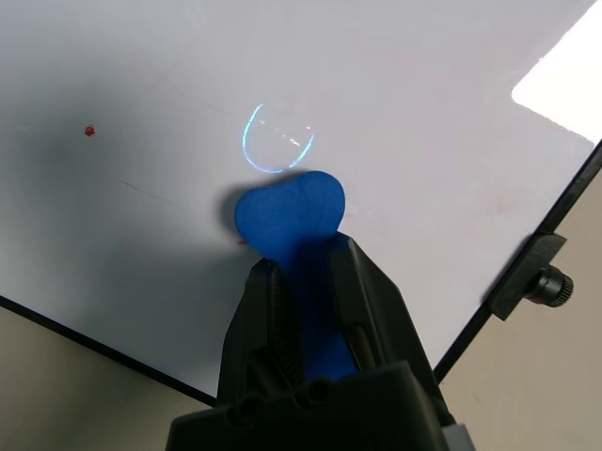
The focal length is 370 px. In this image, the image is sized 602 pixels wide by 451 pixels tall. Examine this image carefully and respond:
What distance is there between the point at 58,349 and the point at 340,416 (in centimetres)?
15.5

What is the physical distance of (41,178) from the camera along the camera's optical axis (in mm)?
146

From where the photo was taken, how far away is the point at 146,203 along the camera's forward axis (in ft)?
0.488

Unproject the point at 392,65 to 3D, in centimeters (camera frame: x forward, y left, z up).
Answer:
(13.6, -3.6, 5.9)

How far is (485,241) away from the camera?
6.13 inches

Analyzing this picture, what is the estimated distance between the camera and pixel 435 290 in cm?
16.1

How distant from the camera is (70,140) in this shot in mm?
142

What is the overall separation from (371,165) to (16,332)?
6.65 inches

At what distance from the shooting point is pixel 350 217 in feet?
0.495

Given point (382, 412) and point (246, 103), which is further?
point (246, 103)

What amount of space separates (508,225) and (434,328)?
2.16 inches

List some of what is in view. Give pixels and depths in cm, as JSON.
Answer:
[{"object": "blue eraser", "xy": [289, 215], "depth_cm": 12.6}, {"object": "ribbed black knob", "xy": [552, 287], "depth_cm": 16.0}, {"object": "whiteboard", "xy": [423, 121], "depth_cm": 14.2}]

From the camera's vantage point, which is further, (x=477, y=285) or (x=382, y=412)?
(x=477, y=285)

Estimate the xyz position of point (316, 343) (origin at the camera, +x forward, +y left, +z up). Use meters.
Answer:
(0.130, -0.007, -0.042)

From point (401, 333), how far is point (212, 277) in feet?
0.307

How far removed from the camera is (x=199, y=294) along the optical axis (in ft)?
0.524

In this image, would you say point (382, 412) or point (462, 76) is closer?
point (382, 412)

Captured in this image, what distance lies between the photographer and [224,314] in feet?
0.532
